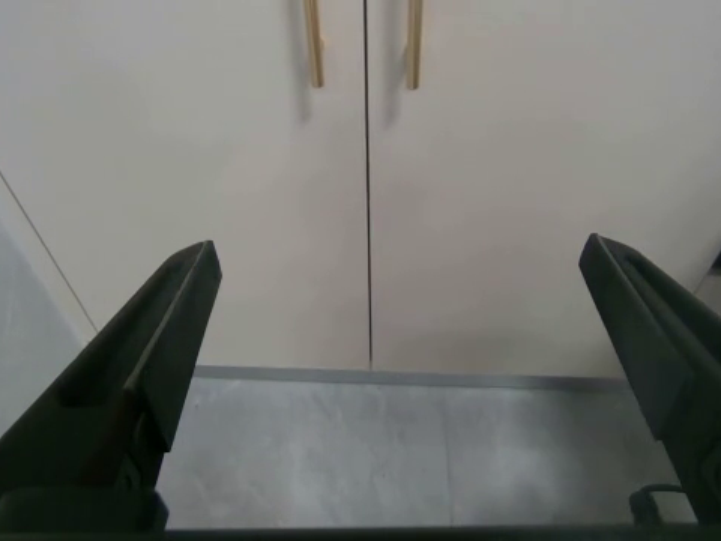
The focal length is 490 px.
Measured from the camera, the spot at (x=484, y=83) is 42.2 cm away.
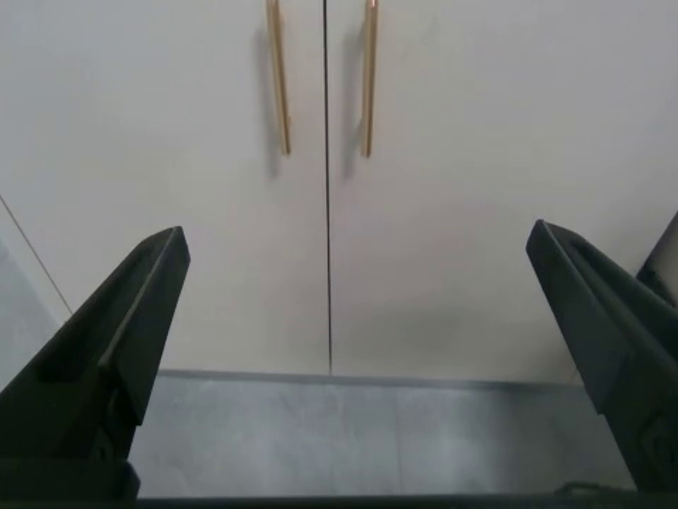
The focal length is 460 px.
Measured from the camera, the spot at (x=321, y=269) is 58.9 cm away.
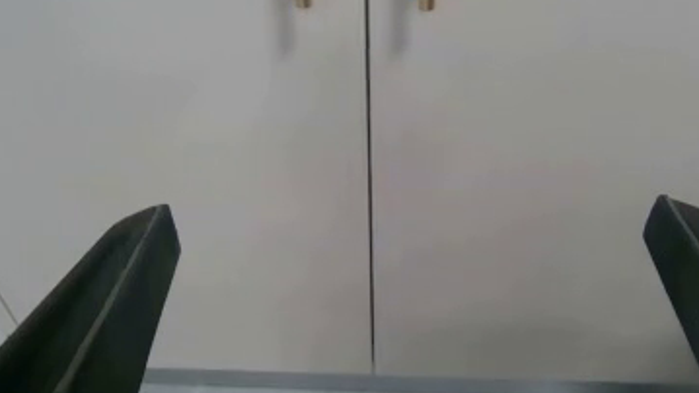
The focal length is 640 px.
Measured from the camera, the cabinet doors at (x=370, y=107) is 48.4 cm away.
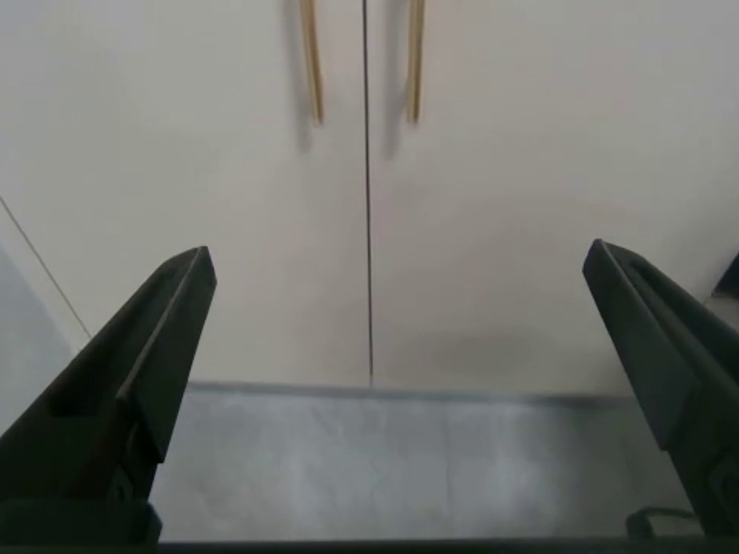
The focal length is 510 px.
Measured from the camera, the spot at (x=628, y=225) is 51.9 cm away.
